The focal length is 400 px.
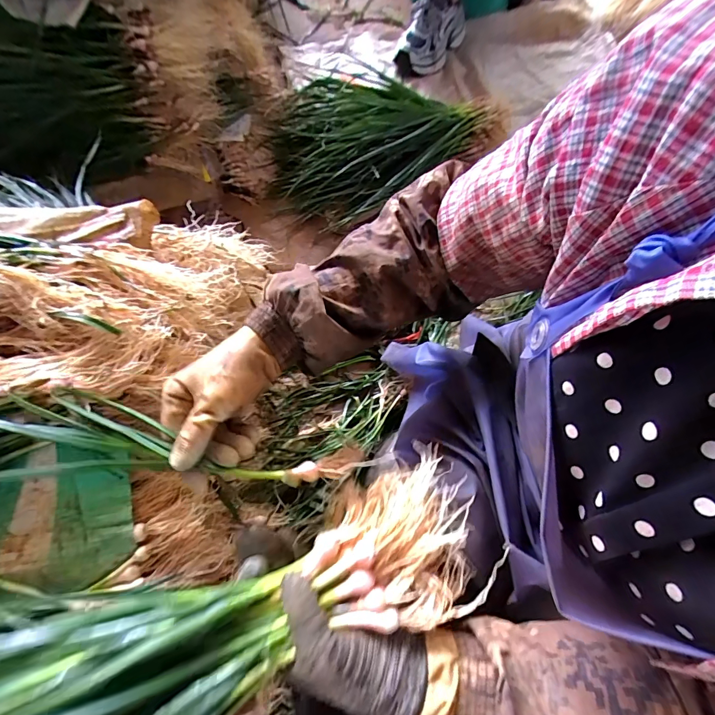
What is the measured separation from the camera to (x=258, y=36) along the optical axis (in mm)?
772

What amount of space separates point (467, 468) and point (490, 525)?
0.055 meters

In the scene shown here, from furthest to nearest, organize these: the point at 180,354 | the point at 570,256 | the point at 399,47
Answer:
the point at 399,47
the point at 180,354
the point at 570,256

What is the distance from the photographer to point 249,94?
2.517 feet

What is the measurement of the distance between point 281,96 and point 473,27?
1.788ft

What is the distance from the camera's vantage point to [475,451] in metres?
0.404

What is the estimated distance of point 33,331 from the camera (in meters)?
0.376

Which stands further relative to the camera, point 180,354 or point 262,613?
point 180,354

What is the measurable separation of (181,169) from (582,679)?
36.20 inches

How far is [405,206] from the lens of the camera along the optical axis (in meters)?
0.374

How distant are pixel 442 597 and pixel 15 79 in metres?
0.968

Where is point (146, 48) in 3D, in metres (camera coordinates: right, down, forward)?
(-0.352, -0.515, 0.664)

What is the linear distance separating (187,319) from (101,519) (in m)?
0.222

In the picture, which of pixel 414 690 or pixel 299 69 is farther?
pixel 299 69

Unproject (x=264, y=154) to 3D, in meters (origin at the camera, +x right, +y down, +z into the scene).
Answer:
(-0.192, -0.419, 0.821)

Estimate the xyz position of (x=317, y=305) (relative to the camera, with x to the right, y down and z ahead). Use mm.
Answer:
(-33, -44, 331)

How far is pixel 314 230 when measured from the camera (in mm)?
866

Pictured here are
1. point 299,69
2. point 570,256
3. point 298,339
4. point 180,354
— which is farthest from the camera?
point 299,69

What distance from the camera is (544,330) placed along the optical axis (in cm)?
26.1

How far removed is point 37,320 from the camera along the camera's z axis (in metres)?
0.371

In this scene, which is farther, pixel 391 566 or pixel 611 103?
pixel 391 566

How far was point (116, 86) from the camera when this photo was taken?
68.3 centimetres

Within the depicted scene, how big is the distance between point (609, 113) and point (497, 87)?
96.4 cm
